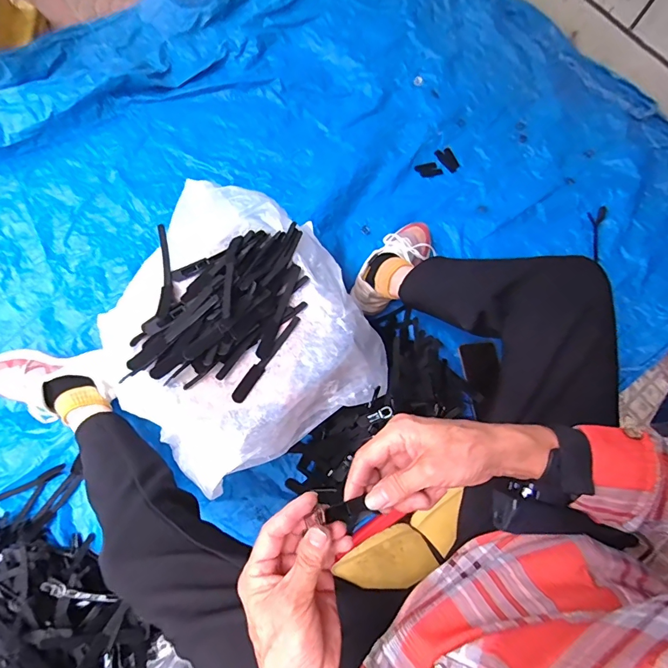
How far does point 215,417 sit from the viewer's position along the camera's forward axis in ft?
1.802

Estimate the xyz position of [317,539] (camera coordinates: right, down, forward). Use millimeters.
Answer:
(-12, 148, 300)

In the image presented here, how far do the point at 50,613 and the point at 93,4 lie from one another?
1442 millimetres

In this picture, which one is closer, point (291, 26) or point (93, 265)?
point (93, 265)

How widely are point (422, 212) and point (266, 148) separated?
1.312ft

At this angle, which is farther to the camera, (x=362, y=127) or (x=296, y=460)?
(x=362, y=127)

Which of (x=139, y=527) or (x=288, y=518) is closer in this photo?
(x=288, y=518)

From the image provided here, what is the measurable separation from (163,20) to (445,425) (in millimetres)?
1316

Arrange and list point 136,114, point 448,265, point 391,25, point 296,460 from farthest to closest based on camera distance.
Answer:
point 391,25 → point 136,114 → point 296,460 → point 448,265

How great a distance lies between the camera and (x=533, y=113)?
1092 millimetres

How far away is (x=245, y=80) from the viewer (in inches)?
41.67

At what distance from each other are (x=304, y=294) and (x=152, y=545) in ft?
1.192

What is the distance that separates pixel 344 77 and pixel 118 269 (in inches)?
29.17

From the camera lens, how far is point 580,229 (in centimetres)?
97.1

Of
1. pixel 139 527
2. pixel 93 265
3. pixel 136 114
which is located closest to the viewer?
pixel 139 527

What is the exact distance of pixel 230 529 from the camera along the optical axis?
2.417 feet

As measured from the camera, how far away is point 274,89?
3.413ft

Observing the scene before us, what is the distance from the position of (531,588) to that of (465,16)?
52.72 inches

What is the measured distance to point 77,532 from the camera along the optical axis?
2.402 ft

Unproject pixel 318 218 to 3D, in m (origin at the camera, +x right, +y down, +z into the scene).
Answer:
(-0.035, -0.250, 0.904)

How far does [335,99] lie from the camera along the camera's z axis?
1.054 metres

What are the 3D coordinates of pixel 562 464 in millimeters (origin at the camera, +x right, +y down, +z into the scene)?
(169, 97, 307)

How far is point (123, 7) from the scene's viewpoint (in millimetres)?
1147
